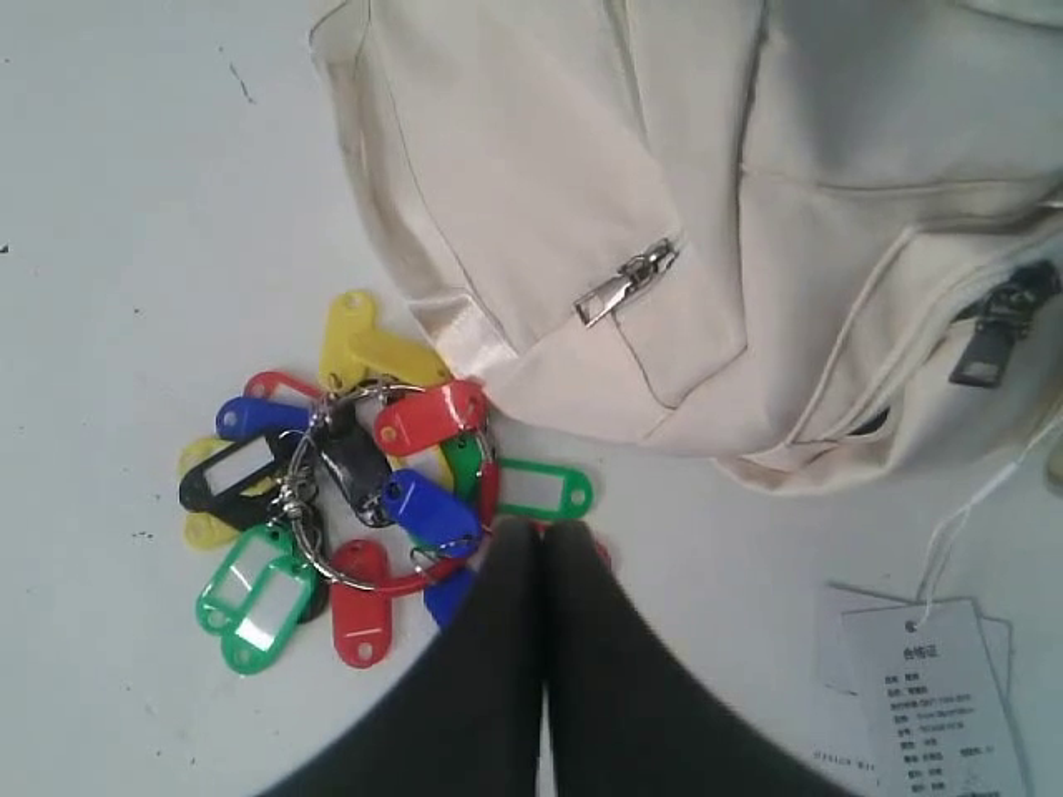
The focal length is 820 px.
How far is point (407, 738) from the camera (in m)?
0.066
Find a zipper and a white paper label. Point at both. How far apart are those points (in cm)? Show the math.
Zipper: pixel (643, 269), depth: about 27.5 cm
White paper label: pixel (942, 743), depth: about 28.8 cm
Offset across the image: about 19.5 cm
Depth offset = 28.8 - 27.5 = 1.3 cm
Total distance = sqrt(offset across the image^2 + depth offset^2) = sqrt(19.5^2 + 1.3^2) = 19.5 cm
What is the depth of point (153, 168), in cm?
40.8
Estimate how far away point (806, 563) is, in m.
0.314
